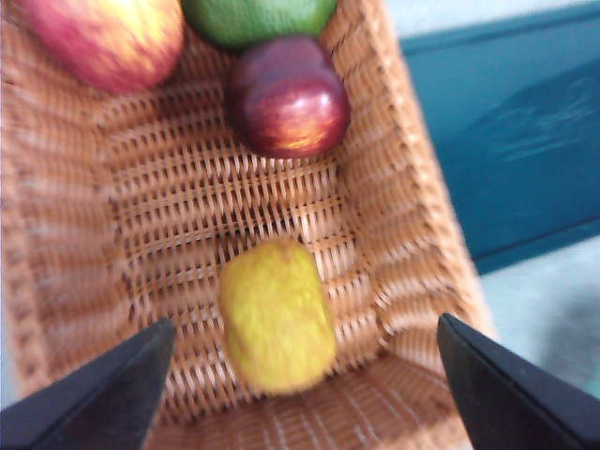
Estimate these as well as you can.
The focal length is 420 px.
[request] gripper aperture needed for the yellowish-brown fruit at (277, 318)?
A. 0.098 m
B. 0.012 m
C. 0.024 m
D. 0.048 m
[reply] D.
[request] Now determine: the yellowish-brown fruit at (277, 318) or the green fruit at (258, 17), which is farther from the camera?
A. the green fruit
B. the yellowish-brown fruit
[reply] A.
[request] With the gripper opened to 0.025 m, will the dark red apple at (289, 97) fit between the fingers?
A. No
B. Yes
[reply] A.
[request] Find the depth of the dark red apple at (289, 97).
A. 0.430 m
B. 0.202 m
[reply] B.
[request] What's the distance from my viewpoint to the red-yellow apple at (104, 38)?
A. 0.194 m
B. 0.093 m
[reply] A.
